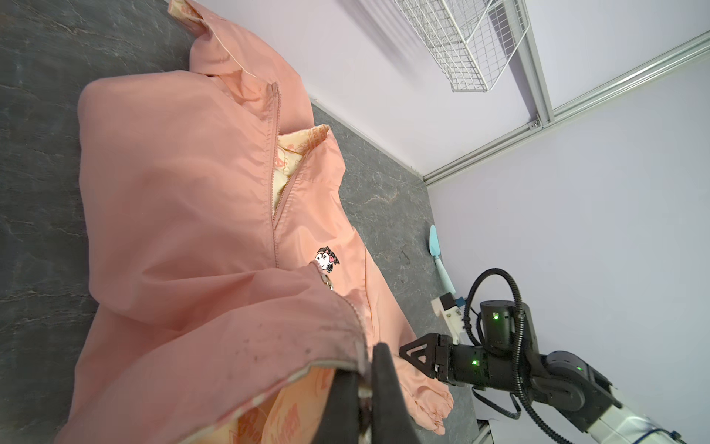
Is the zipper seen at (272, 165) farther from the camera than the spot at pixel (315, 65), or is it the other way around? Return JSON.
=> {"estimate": "spot at pixel (315, 65)"}
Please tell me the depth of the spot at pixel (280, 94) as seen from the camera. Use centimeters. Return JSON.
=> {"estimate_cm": 35.8}
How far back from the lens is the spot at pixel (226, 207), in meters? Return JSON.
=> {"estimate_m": 0.261}
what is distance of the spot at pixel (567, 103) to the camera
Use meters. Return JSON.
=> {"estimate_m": 0.692}
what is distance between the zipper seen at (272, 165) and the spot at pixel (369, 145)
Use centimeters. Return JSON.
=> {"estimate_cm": 39.7}
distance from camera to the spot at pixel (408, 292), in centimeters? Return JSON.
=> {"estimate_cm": 59.9}
